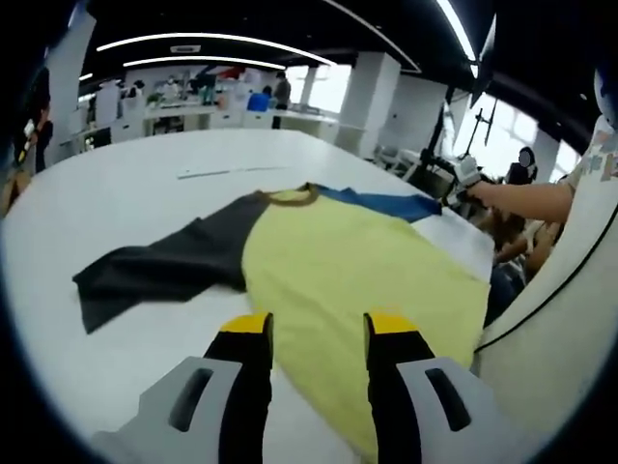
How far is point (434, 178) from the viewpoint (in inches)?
72.19

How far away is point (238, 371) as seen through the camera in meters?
0.054

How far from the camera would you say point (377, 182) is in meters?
0.624

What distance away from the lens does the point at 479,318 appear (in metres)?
0.218

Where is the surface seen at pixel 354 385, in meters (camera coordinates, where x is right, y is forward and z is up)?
(0.032, 0.138, -0.138)

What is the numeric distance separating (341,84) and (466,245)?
5.216 metres

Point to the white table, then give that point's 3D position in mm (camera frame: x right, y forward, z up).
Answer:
(145, 184), at (-379, 322, 95)

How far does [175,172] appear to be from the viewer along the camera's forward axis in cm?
39.2

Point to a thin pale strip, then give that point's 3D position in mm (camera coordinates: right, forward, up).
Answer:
[217,172], at (-236, 429, 129)

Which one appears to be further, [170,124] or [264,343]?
[170,124]

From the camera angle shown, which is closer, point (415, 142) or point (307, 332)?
point (307, 332)

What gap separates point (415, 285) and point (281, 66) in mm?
6893

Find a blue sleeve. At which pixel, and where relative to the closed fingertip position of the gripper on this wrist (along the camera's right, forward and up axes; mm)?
(386, 203), offset (172, 360, 110)

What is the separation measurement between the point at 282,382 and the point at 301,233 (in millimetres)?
211

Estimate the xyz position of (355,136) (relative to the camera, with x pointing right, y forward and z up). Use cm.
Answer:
(73.4, 366.5, 176.1)

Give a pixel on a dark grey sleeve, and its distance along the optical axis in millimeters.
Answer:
(164, 266), 172 millimeters

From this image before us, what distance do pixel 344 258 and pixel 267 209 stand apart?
153 mm

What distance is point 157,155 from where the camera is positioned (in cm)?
46.9

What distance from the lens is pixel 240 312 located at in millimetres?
180

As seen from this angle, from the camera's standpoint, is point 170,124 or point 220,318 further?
point 170,124

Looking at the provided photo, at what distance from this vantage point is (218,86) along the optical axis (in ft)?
14.040
